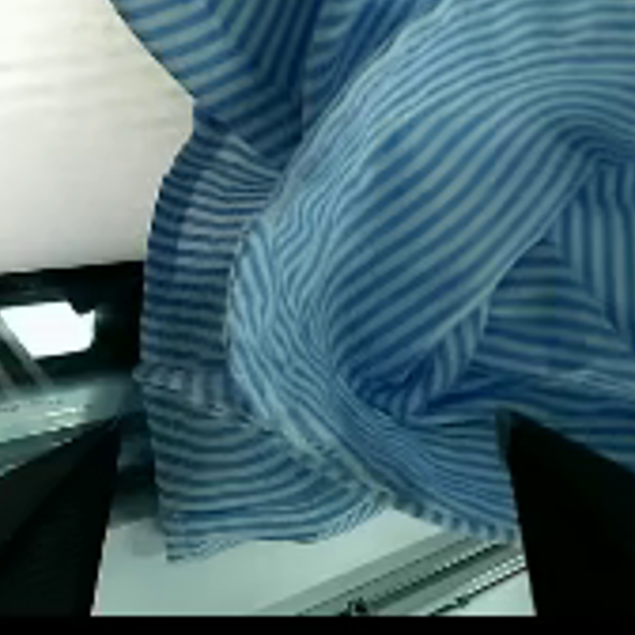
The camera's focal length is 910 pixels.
[request] Could you estimate how far point <406, 478> is from the camera (centimeters)?
[reply] ~21.4 cm
[request] I'd like the distance from the camera to point <459, 557>. Use centimeters.
[reply] ~37.0 cm
[request] Estimate, in the real 3D scene, the distance from point <160, 289> to point <538, 168>. Use centimeters.
[reply] ~9.4 cm
[request] Say the depth of point <251, 334>. Use centimeters.
[reply] ~18.0 cm
[request] Say the depth of point <198, 202>. Use centimeters.
[reply] ~19.9 cm
[request] From the camera, how far is point <538, 168> (centimeters)?
[reply] ~22.0 cm
[request] Estimate the camera's range to point <160, 289>. Use centimeters.
[reply] ~20.7 cm
